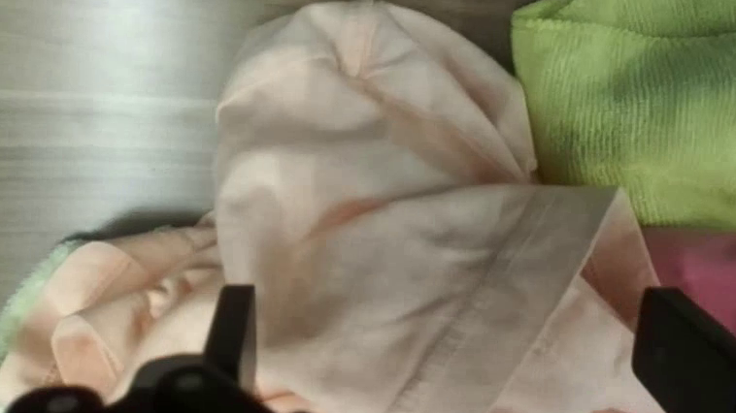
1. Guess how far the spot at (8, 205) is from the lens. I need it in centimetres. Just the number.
25.9
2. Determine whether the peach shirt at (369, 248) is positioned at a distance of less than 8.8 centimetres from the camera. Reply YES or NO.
NO.
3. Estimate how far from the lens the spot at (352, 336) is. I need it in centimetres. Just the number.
19.4
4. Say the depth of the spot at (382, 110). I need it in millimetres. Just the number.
221
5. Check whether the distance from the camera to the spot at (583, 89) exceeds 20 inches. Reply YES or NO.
NO.
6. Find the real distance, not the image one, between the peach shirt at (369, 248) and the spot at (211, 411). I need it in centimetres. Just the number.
10.0
